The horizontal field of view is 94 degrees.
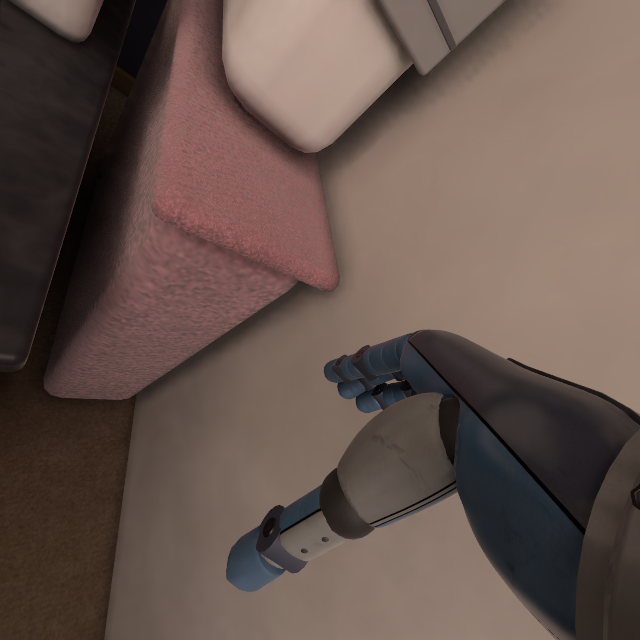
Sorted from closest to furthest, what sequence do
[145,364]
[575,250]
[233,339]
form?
[575,250] < [233,339] < [145,364]

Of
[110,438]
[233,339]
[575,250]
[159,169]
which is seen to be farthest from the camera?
[110,438]

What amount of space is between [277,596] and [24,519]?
0.791 metres

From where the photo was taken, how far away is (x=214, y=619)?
1.669 feet

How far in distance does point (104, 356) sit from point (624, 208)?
0.853 metres

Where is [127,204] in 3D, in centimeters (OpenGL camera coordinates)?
(-34.0, 20.4, -52.8)

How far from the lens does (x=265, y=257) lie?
1.278ft

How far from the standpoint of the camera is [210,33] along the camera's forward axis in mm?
485

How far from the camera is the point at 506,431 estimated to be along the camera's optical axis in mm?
58

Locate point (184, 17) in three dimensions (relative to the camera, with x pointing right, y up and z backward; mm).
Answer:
(-210, 468, -462)

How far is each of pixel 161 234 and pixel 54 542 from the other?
95.6 centimetres

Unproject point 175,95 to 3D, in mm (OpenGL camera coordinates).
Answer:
(-180, 280, -372)

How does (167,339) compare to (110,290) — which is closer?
(110,290)

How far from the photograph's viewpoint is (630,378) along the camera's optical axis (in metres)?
0.236

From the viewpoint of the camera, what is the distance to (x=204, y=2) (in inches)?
20.16

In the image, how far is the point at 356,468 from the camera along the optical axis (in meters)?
0.080

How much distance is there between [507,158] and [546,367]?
240mm

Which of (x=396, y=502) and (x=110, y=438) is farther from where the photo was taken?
(x=110, y=438)

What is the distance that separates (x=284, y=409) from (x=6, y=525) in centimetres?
84.3

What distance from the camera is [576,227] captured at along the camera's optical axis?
28.3cm

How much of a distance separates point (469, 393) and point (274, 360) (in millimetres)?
504

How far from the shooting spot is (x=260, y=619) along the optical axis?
17.30 inches

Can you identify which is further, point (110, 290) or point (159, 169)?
point (110, 290)
